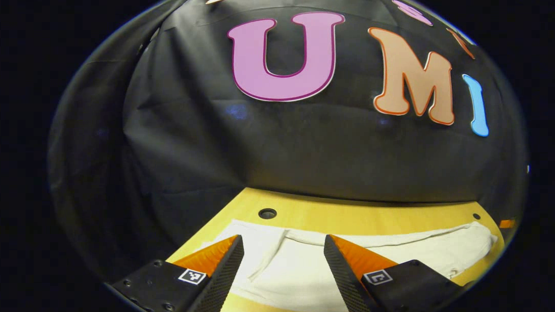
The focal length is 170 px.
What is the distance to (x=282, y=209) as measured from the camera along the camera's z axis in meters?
0.461

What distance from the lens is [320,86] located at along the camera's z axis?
0.356m

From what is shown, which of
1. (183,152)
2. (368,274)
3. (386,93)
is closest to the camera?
(368,274)

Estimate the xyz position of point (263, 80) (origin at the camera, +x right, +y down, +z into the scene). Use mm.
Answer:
(-39, -227, 388)

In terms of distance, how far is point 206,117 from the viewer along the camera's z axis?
1.529ft

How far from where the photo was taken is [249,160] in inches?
19.97

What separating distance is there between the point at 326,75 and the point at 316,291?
517 mm

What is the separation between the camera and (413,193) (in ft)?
1.262

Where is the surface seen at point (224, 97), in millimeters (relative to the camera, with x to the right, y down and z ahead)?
(-155, -197, 433)

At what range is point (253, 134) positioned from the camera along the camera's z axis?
46.3 cm

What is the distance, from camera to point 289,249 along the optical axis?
0.299 m

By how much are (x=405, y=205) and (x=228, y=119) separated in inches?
26.34

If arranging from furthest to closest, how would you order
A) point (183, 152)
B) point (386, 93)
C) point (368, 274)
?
point (183, 152) > point (386, 93) > point (368, 274)

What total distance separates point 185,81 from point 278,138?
14.89 inches

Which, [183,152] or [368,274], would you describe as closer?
[368,274]

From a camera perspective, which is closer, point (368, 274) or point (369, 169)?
point (368, 274)

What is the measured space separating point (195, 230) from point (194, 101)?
22.76 inches

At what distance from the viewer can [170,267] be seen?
0.196ft

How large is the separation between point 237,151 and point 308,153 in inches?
8.55

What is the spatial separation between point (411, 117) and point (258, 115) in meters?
0.419

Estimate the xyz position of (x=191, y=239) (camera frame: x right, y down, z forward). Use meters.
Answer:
(-0.222, 0.231, 0.319)

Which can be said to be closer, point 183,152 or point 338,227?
point 338,227

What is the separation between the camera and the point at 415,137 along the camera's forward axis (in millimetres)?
327
